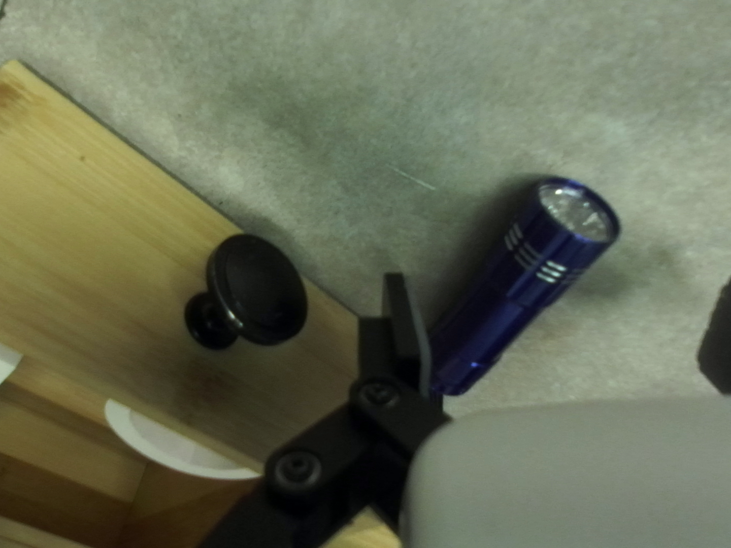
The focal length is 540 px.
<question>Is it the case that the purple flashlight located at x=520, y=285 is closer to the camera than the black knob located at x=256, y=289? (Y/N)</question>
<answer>N</answer>
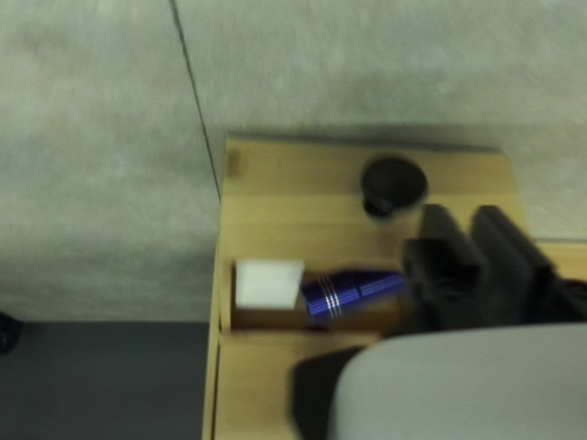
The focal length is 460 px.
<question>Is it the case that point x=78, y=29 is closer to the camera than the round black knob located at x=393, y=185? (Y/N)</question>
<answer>Y</answer>
